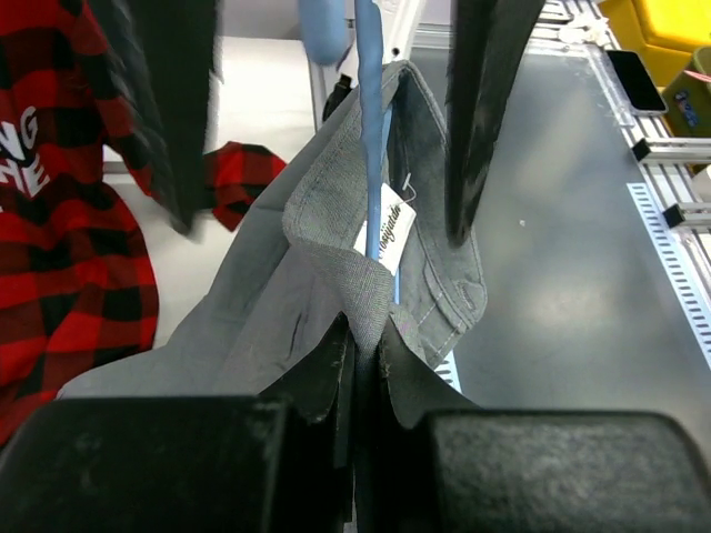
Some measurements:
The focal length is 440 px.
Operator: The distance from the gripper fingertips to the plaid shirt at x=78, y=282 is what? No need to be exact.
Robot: Distance is 43 centimetres.
